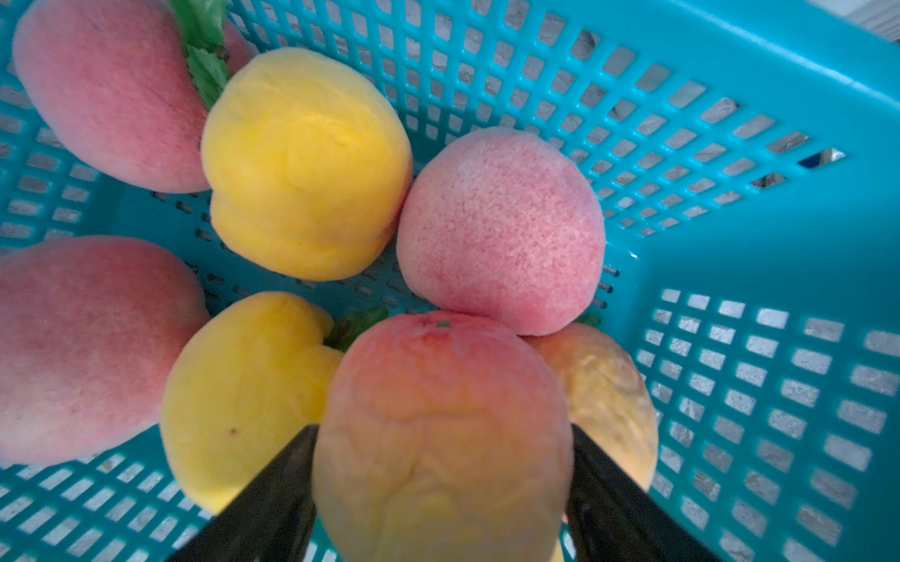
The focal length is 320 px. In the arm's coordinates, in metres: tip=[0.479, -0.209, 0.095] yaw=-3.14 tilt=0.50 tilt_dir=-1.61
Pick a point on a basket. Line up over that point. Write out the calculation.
Basket: pixel (779, 243)
Where the gripper would land: (443, 443)
Gap right in the picture: about 0.122 m
Gap up in the picture: about 0.058 m
Picture right, in the arm's axes = (cos(yaw), sin(yaw)) = (cos(-3.14), sin(-3.14)) = (-1.000, -0.002)
Picture up, in the arm's axes = (-sin(yaw), cos(yaw)) = (0.002, -1.000)
Move = gap right * picture right + gap up * picture up = 0.122 * (-1.000, -0.002) + 0.058 * (0.002, -1.000) = (-0.122, -0.058) m
Target = tip + move = (0.479, -0.209) + (-0.122, -0.058) = (0.357, -0.267) m
Length of the move = sqrt((-0.122)^2 + (-0.058)^2) = 0.135 m
Already lined up (within 0.02 m)? 0.135 >= 0.02, so no
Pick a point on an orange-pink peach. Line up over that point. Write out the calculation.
Orange-pink peach: pixel (441, 437)
Where the gripper would land: (443, 443)
Gap right in the picture: about -0.001 m
Gap up in the picture: about 0.016 m
Picture right, in the arm's axes = (cos(yaw), sin(yaw)) = (cos(-3.14), sin(-3.14)) = (-1.000, -0.002)
Picture up, in the arm's axes = (-sin(yaw), cos(yaw)) = (0.002, -1.000)
Move = gap right * picture right + gap up * picture up = -0.001 * (-1.000, -0.002) + 0.016 * (0.002, -1.000) = (0.001, -0.016) m
Target = tip + move = (0.479, -0.209) + (0.001, -0.016) = (0.480, -0.225) m
Length of the move = sqrt(0.001^2 + (-0.016)^2) = 0.016 m
Already lined up (within 0.02 m)? 0.016 < 0.02, so yes
